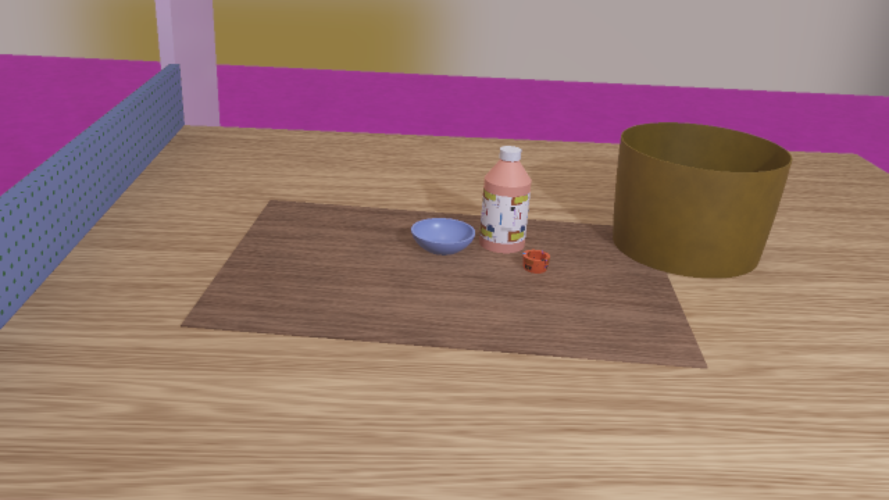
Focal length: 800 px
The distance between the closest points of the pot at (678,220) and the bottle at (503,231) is 13 cm.
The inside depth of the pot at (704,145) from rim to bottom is 16 cm.
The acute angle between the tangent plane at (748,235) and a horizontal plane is 85°.
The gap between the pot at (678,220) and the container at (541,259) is 13 cm.
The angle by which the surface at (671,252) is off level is 85°.
